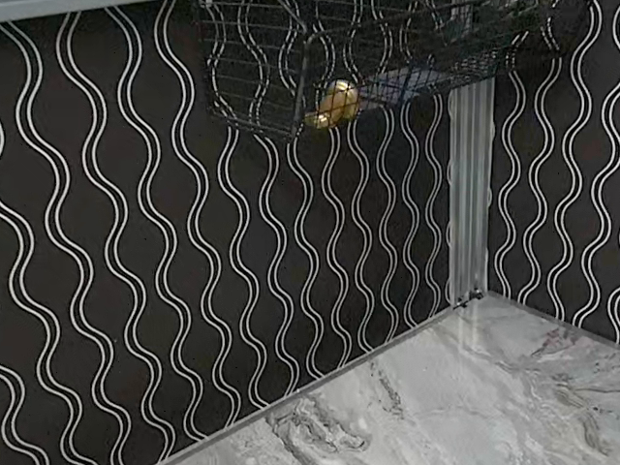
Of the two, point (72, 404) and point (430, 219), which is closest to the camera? point (72, 404)
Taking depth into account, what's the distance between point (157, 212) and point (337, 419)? 25.9 centimeters
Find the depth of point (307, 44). 66.7 centimeters
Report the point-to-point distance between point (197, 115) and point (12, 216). 18.0 centimeters
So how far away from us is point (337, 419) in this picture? 64.6 centimeters
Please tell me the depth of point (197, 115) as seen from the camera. 61.4 centimeters
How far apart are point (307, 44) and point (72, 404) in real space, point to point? 39.4 centimeters
